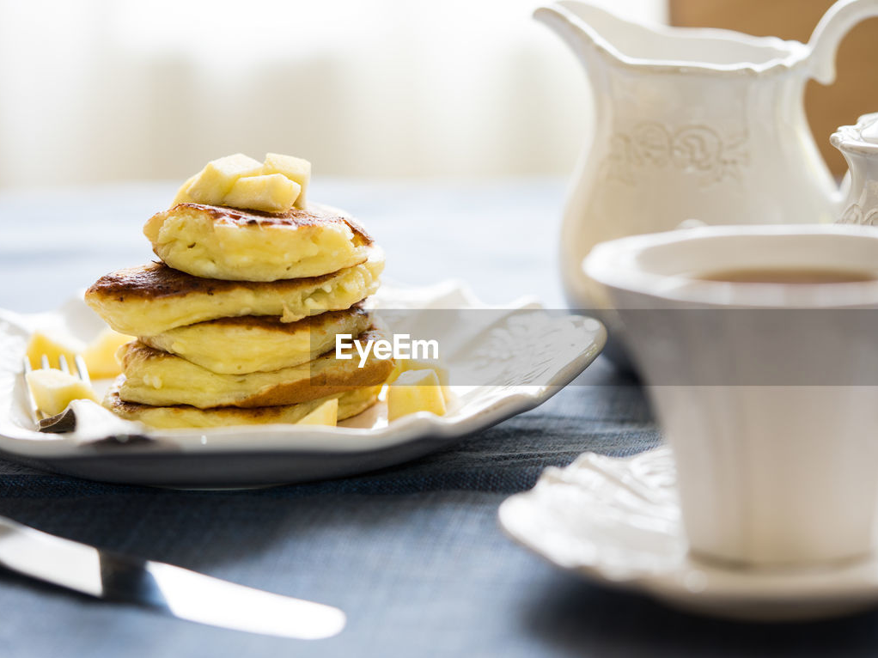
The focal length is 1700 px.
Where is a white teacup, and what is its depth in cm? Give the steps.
Location: (781, 373)
Opposite edges: (781, 561), (784, 228)
Span in pixels = √((784 − 781)² + (561 − 228)²) = 333 px
Physical span ≈ 8.0 cm
Depth = focal length × physical span / span in pixels = 1700 × 8.0 / 333 = 40.8 cm
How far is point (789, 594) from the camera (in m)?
0.386
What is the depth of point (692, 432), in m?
0.416
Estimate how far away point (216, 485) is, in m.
0.496
